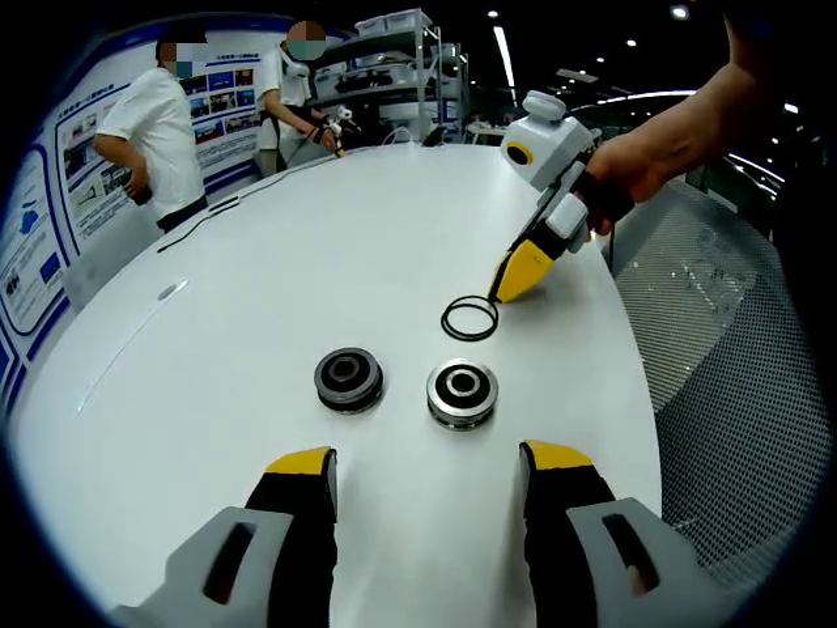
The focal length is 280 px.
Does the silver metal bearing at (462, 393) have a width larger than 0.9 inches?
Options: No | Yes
Yes
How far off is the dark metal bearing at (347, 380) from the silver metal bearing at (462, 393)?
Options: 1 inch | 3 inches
3 inches
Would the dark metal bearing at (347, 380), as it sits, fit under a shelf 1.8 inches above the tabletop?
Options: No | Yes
Yes
